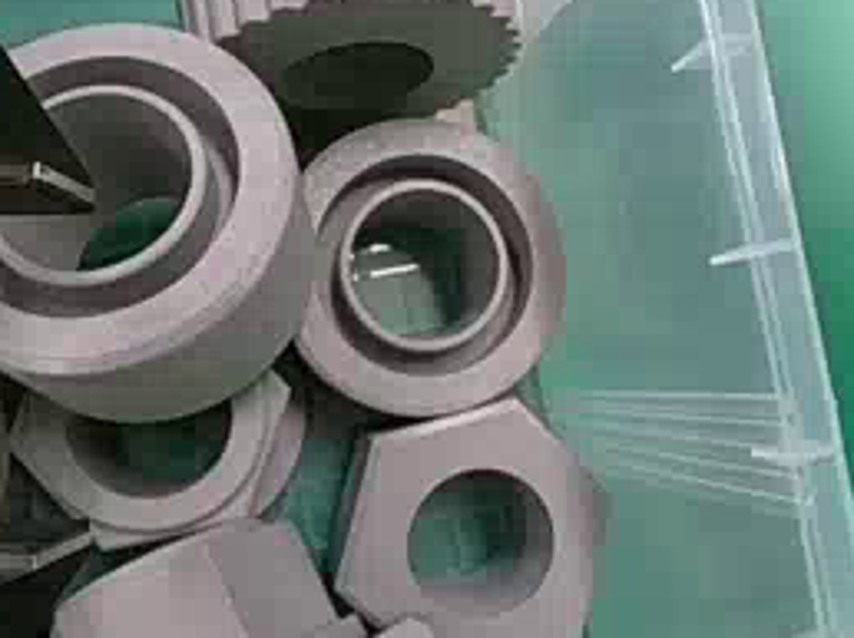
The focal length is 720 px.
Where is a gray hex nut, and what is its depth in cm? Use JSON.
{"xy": [504, 616], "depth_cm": 23.3}
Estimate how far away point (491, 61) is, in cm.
23.0
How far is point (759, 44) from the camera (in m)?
0.162
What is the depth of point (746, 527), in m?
0.180
